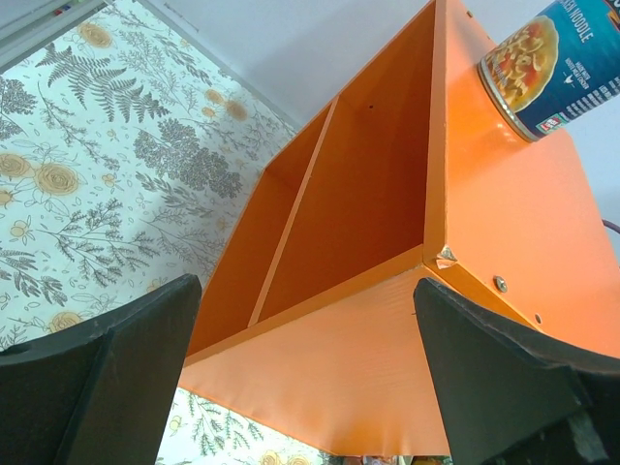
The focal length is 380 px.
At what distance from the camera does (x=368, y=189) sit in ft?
1.393

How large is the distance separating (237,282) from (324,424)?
0.194m

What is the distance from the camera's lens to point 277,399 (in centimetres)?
34.4

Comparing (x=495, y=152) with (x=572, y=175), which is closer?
(x=495, y=152)

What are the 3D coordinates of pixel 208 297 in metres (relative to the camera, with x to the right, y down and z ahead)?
(-0.121, 0.070, 0.437)

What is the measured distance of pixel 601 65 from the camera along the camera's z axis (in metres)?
0.245

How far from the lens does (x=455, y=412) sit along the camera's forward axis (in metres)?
0.104

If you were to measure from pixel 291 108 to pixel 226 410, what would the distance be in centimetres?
52.6

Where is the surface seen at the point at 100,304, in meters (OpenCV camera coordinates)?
(-0.217, 0.068, 0.380)

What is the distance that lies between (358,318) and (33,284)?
32.7 cm

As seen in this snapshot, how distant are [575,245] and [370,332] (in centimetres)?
17.7

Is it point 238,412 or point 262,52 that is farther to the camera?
point 262,52

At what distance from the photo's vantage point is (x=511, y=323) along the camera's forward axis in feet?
0.311

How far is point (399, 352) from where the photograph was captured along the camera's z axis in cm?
21.4

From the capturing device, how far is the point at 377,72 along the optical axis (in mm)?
435

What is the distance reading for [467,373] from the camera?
96 mm

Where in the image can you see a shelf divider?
(291, 213)

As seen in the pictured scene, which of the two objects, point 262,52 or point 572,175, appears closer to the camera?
point 572,175
